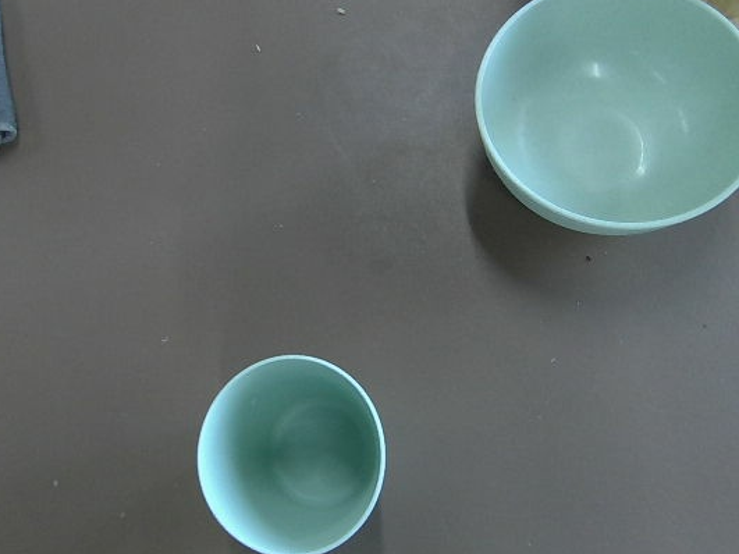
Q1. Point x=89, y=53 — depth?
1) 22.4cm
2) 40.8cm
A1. 2

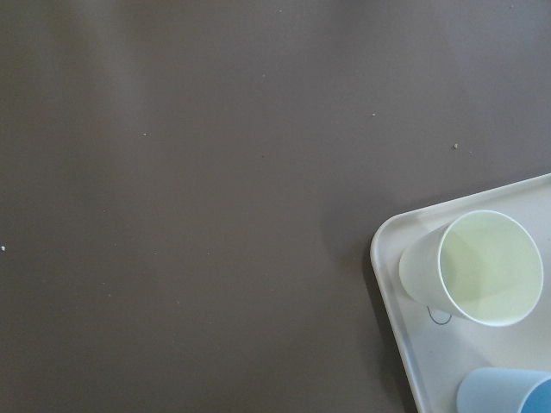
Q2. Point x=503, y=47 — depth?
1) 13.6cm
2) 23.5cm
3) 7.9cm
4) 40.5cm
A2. 4

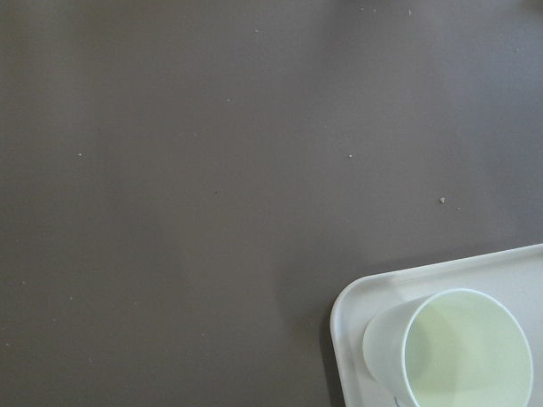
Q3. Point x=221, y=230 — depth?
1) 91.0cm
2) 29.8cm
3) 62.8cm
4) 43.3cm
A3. 2

